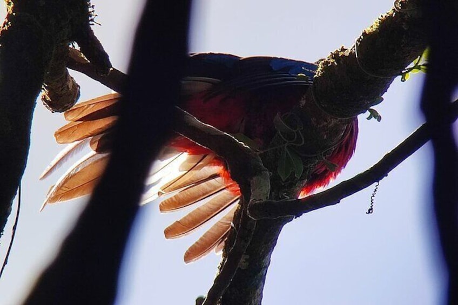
Q: What's the z-distance of the green leaf at x=284, y=165 from the camera? Report lengths in cm.
A: 73.0 centimeters
